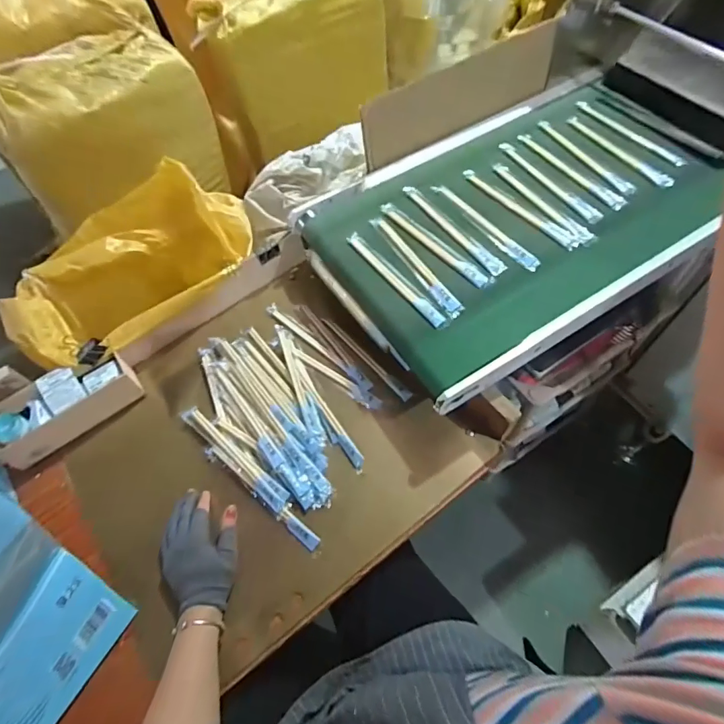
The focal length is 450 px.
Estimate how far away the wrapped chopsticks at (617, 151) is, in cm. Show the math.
Edge pixels: (566, 120), (671, 187)
Physical span ≈ 21.0 cm
Apparent span = √((671 - 566)² + (187 - 120)²) = 125 px
Depth = focal length · physical span / apparent span = 450 · 21.0 / 125 = 75.6 cm
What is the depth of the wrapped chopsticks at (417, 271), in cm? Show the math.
Edge pixels: (373, 219), (459, 315)
Physical span ≈ 19.3 cm
Apparent span = √((459 - 373)² + (315 - 219)²) = 129 px
Depth = focal length · physical span / apparent span = 450 · 19.3 / 129 = 67.3 cm
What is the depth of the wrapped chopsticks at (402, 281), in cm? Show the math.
Edge pixels: (350, 236), (444, 326)
Physical span ≈ 19.1 cm
Apparent span = √((444 - 350)² + (326 - 236)²) = 130 px
Depth = focal length · physical span / apparent span = 450 · 19.1 / 130 = 66.1 cm
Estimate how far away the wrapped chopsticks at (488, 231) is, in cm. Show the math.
Edge pixels: (432, 187), (537, 269)
Physical span ≈ 20.7 cm
Apparent span = √((537 - 432)² + (269 - 187)²) = 133 px
Depth = focal length · physical span / apparent span = 450 · 20.7 / 133 = 70.0 cm
